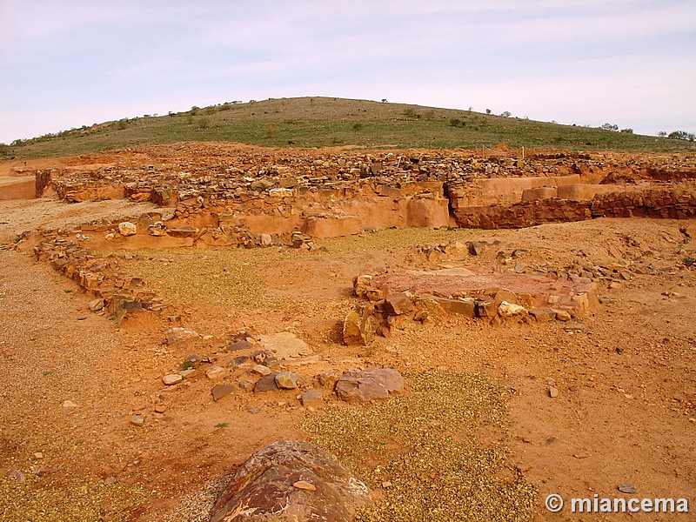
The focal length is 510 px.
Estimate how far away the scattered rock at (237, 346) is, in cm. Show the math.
Opposite edges: (226, 348), (251, 343)
True size ≈ 27.3 cm
Size in pixels = √((251 - 226)² + (348 - 343)²) = 25 px
Distance from the camera = focal length · true size / size in pixels = 510 · 27.3 / 25 = 556.9 cm
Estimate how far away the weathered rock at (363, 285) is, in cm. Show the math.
Opposite edges: (362, 274), (362, 296)
True size ≈ 31.5 cm
Size in pixels = 296 - 274 = 22 px
Distance from the camera = focal length · true size / size in pixels = 510 · 31.5 / 22 = 730.2 cm
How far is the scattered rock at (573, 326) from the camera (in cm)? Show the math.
Opposite edges: (563, 326), (583, 328)
True size ≈ 22.2 cm
Size in pixels = √((583 - 563)² + (328 - 326)²) = 20 px
Distance from the camera = focal length · true size / size in pixels = 510 · 22.2 / 20 = 566.1 cm
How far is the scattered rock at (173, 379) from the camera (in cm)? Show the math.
Opposite edges: (162, 381), (182, 377)
True size ≈ 20.1 cm
Size in pixels = √((182 - 162)² + (381 - 377)²) = 20 px
Distance from the camera = focal length · true size / size in pixels = 510 · 20.1 / 20 = 512.5 cm
